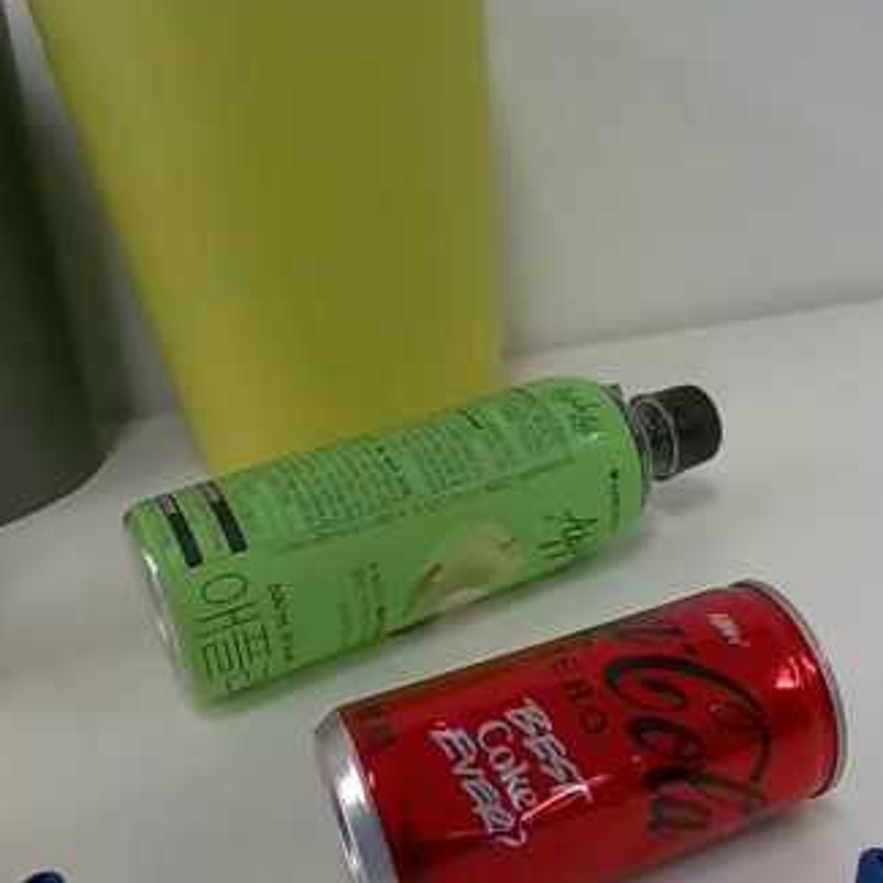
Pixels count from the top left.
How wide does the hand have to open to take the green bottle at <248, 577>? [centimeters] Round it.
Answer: 6
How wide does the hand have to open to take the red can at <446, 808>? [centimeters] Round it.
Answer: 5
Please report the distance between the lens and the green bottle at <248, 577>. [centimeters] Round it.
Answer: 30
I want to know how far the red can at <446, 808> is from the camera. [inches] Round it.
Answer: 8
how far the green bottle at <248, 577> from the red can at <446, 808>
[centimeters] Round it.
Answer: 12
